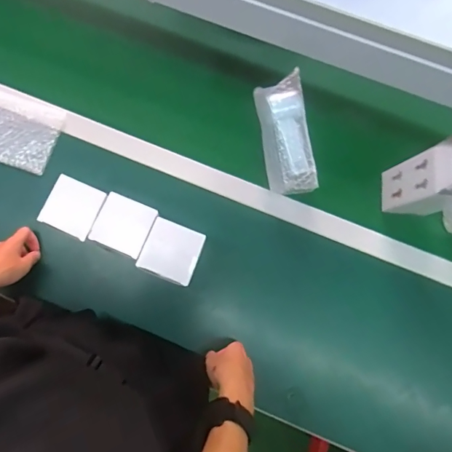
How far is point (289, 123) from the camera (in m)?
0.691
